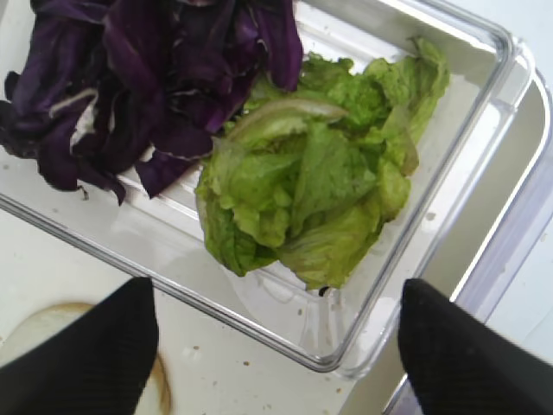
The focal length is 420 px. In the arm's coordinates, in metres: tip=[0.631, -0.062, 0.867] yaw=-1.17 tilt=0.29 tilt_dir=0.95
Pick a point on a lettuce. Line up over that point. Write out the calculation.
Lettuce: pixel (312, 191)
Going straight down, the gripper lands at: (301, 248)
Gap right in the image: about 0.005 m
Gap up in the image: about 0.028 m
Image right, in the arm's axes = (cos(yaw), sin(yaw)) = (cos(-1.17), sin(-1.17)) = (0.390, -0.921)
Image up, in the arm's axes = (-sin(yaw), cos(yaw)) = (0.921, 0.390)
Move = gap right * image right + gap up * image up = 0.005 * (0.390, -0.921) + 0.028 * (0.921, 0.390) = (0.028, 0.006) m
Target = tip + move = (0.631, -0.062) + (0.028, 0.006) = (0.659, -0.056) m
Length of the move = sqrt(0.028^2 + 0.006^2) = 0.029 m
Lined up to begin with (within 0.02 m)? 0.029 >= 0.02, so no
